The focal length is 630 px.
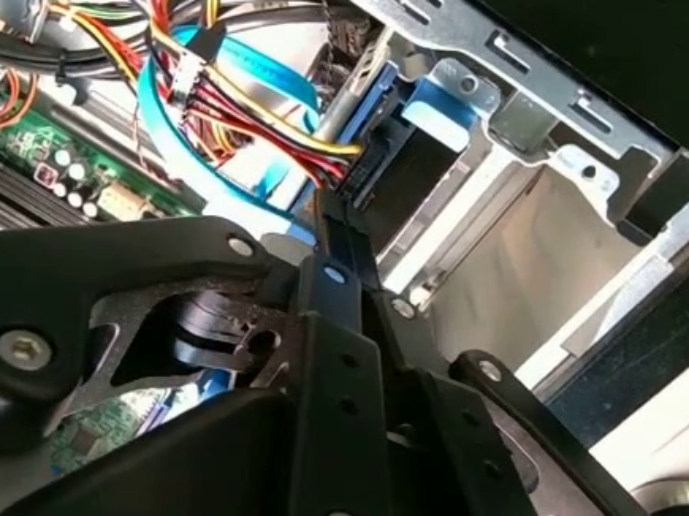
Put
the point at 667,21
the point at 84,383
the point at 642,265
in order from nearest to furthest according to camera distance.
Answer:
the point at 84,383
the point at 667,21
the point at 642,265

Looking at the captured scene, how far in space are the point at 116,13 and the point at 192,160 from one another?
0.547ft

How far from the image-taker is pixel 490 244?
12.52 inches

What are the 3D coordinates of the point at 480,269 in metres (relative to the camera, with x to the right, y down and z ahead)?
(0.065, 0.006, 0.311)

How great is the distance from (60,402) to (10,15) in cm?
23.7

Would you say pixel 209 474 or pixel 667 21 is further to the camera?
pixel 667 21

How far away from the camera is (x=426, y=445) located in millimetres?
94

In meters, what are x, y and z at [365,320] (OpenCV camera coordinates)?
(0.004, 0.013, 0.130)

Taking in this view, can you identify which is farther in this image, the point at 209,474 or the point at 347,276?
the point at 347,276

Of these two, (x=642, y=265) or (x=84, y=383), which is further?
(x=642, y=265)

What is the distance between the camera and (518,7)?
12.7 cm

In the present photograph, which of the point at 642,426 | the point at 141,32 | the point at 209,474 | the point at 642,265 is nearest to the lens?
the point at 209,474

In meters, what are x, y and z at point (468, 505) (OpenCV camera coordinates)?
(0.015, 0.031, 0.079)

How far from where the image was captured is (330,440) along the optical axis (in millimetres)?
76

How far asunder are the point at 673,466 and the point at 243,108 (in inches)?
14.20

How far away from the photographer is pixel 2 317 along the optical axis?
0.07 metres

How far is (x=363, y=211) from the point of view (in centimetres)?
16.9

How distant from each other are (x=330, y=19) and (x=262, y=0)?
0.089ft

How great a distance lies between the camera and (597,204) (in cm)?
16.1

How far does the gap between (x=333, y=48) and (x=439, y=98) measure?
12.9cm

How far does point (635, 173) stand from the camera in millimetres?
150

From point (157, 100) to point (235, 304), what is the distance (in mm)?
70

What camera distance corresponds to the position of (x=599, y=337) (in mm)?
161
